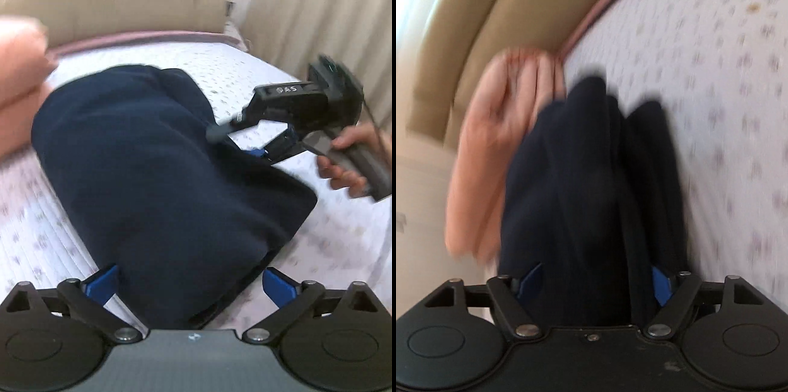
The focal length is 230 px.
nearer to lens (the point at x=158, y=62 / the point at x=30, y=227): point at x=30, y=227
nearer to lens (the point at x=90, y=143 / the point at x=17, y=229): point at x=90, y=143
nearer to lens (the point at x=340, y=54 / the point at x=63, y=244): point at x=63, y=244
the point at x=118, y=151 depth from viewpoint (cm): 16.7
